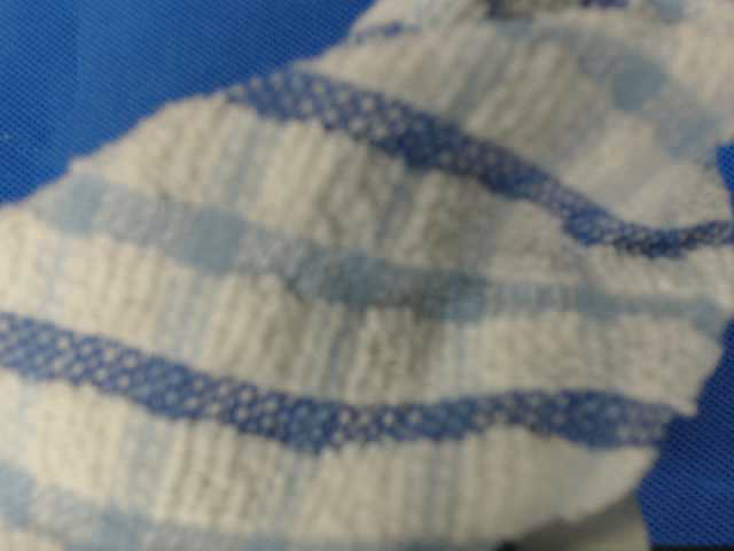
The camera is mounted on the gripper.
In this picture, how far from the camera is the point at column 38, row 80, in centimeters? 18
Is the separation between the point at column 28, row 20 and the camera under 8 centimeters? Nope.
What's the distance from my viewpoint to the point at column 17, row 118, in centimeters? 18
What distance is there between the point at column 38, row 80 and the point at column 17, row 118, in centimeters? 1
